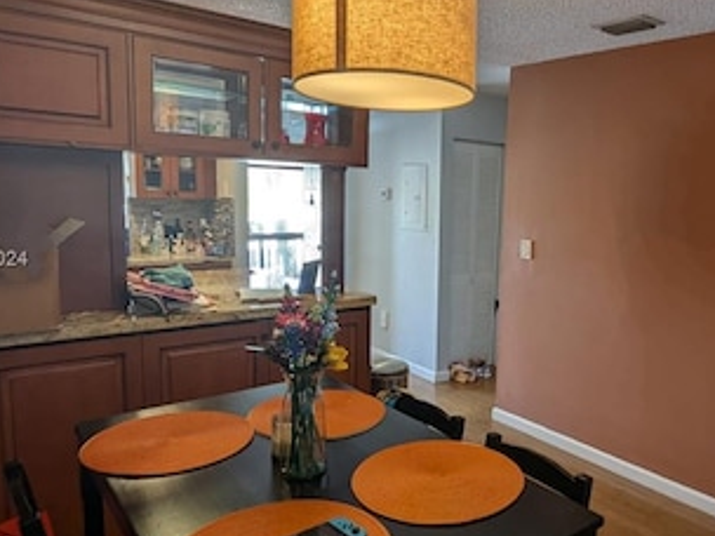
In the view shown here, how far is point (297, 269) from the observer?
3.27 meters

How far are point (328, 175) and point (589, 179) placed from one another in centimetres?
138

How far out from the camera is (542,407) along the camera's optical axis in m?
3.38

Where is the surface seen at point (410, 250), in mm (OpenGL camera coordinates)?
(458, 140, -4673)

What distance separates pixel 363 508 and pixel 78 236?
1.84 meters

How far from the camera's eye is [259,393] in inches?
82.2

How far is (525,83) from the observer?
3320 mm

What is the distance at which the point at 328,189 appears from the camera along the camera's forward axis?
310 cm

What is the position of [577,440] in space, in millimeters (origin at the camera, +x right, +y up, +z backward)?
(1260, -985, -3172)

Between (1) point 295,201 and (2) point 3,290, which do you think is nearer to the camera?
(2) point 3,290

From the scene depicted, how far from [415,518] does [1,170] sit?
6.73 feet

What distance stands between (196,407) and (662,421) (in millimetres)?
2144

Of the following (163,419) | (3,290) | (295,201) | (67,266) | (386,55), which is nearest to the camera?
(386,55)

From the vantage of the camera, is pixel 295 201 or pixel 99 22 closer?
pixel 99 22

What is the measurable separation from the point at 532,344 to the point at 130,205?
7.29 ft

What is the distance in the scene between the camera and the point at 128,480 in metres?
1.52

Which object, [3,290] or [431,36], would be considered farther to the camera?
[3,290]

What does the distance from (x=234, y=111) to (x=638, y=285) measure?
209 cm

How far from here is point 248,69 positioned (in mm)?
2673

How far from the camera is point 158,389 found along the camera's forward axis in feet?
8.19

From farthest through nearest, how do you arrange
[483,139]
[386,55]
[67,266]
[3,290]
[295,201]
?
[483,139]
[295,201]
[67,266]
[3,290]
[386,55]

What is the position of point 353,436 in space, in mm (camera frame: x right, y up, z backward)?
(8, -469, -1687)

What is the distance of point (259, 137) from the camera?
2.71 meters
